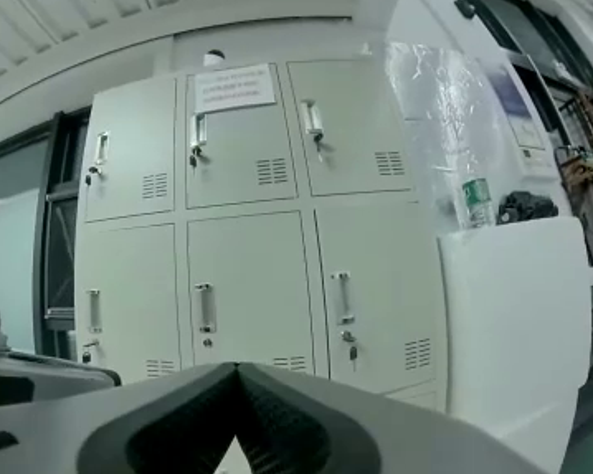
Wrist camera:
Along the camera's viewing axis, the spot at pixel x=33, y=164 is 1.27 m out.
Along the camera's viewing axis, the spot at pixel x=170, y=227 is 0.53 m out.
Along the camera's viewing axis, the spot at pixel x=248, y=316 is 0.51 m out.
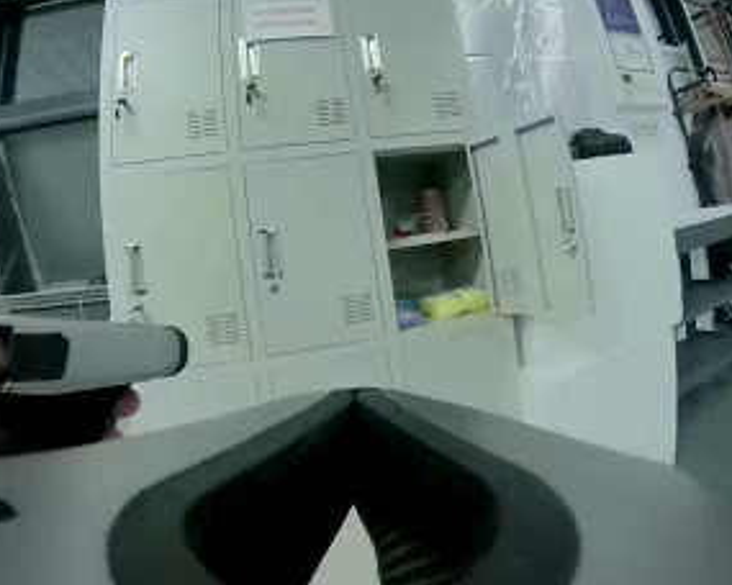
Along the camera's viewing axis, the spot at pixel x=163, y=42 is 0.72 m out.
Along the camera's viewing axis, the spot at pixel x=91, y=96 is 1.31 m out.
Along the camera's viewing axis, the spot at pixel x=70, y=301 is 1.28 m out.
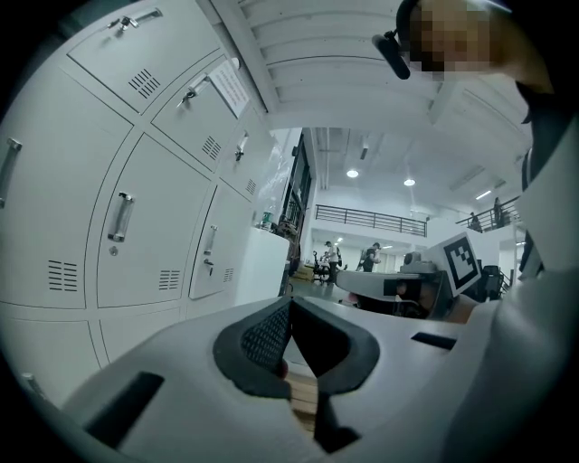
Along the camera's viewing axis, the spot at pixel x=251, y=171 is 0.65 m out.
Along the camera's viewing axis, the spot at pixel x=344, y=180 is 5.76 m out.
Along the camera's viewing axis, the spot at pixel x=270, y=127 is 1.50 m out.
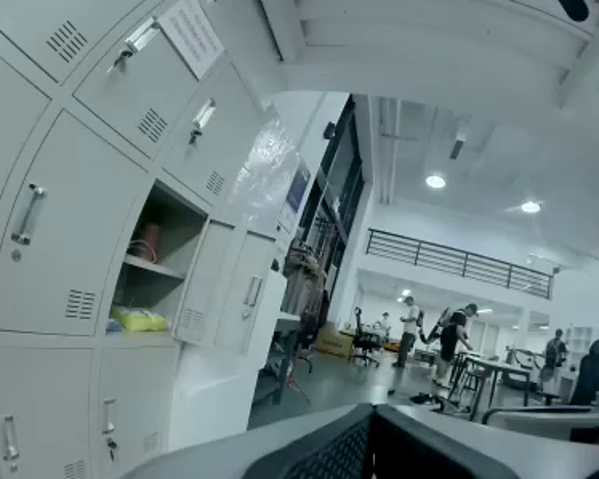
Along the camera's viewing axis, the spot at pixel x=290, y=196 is 2.31 m out.
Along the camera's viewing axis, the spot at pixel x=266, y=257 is 0.84 m out.
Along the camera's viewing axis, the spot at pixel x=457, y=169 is 4.73 m out.
